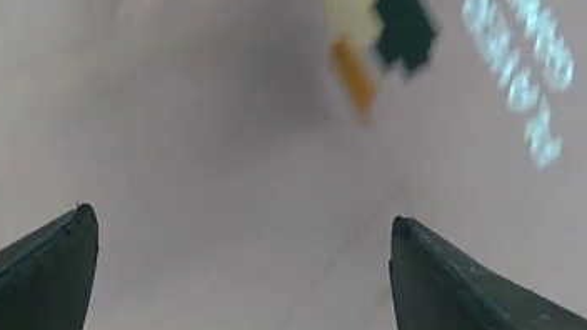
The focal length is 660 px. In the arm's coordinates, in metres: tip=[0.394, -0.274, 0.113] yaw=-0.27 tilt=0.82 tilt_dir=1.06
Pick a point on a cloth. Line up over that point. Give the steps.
Cloth: at (82, 22)
Going straight down, the gripper lands at: (188, 174)
Gap right in the picture ≈ -0.037 m
Gap up in the picture ≈ 0.054 m
Picture right, in the arm's axes = (cos(yaw), sin(yaw)) = (cos(-0.27), sin(-0.27)) = (0.964, -0.267)
Picture up, in the arm's axes = (-sin(yaw), cos(yaw)) = (0.267, 0.964)
Move = gap right × picture right + gap up × picture up = -0.037 × (0.964, -0.267) + 0.054 × (0.267, 0.964) = (-0.021, 0.062) m
Goal = tip + move = (0.394, -0.274) + (-0.021, 0.062) = (0.373, -0.212) m
Distance to move = √((-0.021)² + 0.062²) = 0.065 m
Lined up to begin with (within 0.02 m)? 0.065 ≥ 0.02, so no
